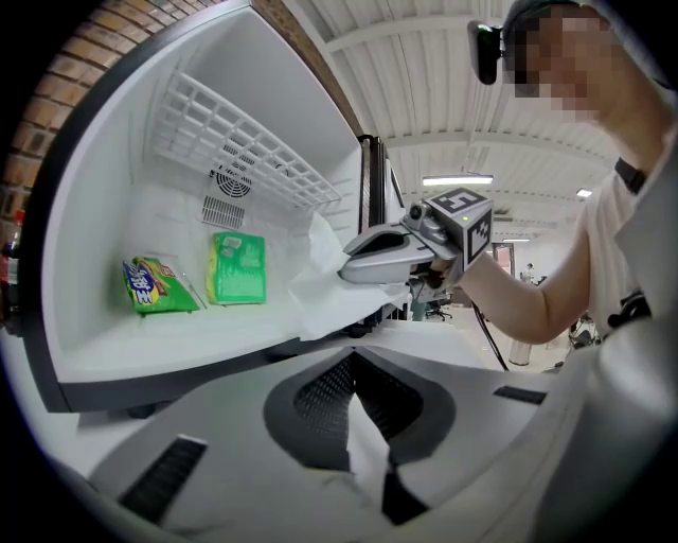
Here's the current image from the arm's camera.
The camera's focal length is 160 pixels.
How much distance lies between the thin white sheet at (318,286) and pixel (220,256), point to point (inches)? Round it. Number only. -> 8
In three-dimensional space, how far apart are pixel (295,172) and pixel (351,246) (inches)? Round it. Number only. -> 7
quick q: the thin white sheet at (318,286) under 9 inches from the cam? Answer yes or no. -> yes
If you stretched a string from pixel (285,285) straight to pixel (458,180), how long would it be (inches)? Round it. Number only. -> 118
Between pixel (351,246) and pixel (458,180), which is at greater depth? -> pixel (458,180)
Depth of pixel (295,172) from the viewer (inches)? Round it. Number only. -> 10
